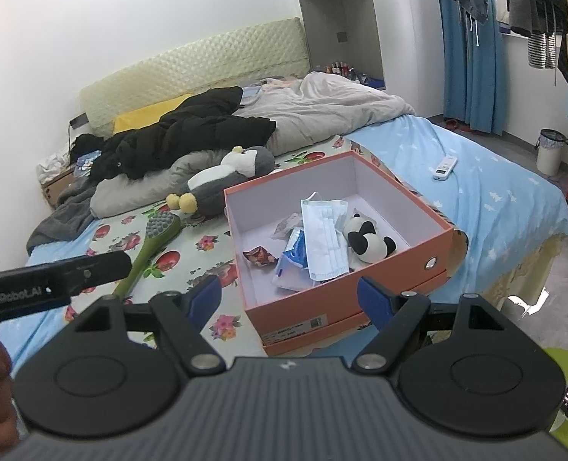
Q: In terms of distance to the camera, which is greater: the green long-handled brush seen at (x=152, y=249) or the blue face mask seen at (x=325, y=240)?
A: The more distant is the green long-handled brush.
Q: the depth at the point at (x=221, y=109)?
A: 1.086m from the camera.
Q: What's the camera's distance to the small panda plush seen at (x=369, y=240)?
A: 0.463m or so.
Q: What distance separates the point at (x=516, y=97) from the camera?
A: That's 1.532m.
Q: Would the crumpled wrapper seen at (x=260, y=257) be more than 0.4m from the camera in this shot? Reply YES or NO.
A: YES.
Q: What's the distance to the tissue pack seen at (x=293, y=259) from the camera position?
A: Depth: 0.461m.
